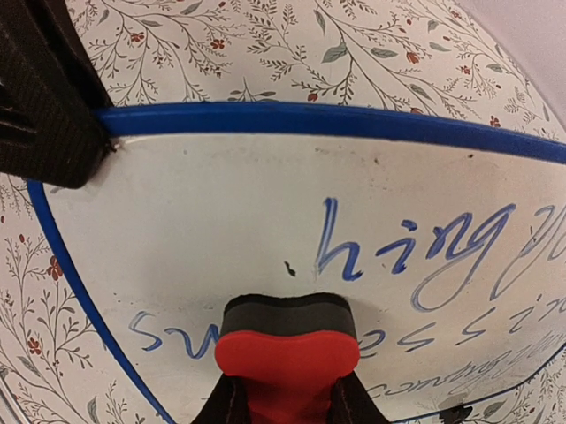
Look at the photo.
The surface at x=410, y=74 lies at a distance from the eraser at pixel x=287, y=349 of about 0.29 meters.
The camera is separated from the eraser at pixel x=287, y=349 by 0.07 meters.
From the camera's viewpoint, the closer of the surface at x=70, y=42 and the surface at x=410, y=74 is the surface at x=70, y=42.
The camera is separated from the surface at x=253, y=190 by 0.06 meters.
